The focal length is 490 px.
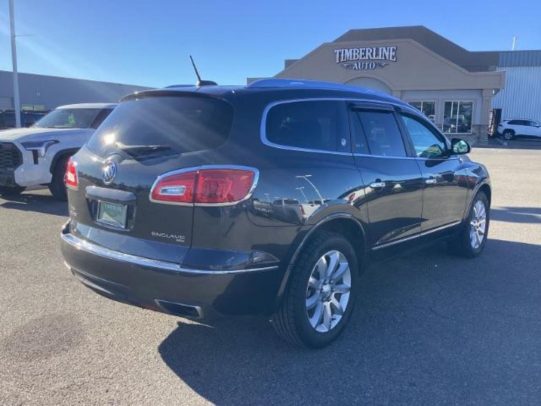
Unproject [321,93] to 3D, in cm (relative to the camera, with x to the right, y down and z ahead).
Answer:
(41, -87, 388)

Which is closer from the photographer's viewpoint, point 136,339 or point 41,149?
point 136,339

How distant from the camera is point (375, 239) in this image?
412 centimetres

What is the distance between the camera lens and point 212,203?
295 cm

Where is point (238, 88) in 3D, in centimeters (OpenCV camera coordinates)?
(-23, -81, 343)

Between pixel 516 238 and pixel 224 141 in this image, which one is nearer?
pixel 224 141

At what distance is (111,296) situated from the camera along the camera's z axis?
331 centimetres

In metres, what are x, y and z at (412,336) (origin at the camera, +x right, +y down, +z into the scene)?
(1.12, 1.05, 3.83)

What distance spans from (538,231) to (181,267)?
634cm

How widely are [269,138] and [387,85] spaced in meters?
34.6

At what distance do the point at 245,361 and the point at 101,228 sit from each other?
138 centimetres

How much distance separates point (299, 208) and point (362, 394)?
1234mm

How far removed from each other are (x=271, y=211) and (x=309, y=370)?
44.6 inches

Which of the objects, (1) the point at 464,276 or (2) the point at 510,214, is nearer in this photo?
(1) the point at 464,276

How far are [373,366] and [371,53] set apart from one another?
115 ft

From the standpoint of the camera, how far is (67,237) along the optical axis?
373cm

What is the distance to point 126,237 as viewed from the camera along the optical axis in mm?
3244

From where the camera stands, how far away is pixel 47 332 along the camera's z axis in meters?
3.81

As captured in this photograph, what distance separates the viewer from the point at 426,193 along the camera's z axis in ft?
15.7

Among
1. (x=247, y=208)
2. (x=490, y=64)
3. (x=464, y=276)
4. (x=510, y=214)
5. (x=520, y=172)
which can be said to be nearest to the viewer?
(x=247, y=208)

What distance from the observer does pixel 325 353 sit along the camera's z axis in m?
3.56

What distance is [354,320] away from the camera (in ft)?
13.6

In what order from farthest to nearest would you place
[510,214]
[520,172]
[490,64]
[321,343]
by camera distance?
[490,64]
[520,172]
[510,214]
[321,343]
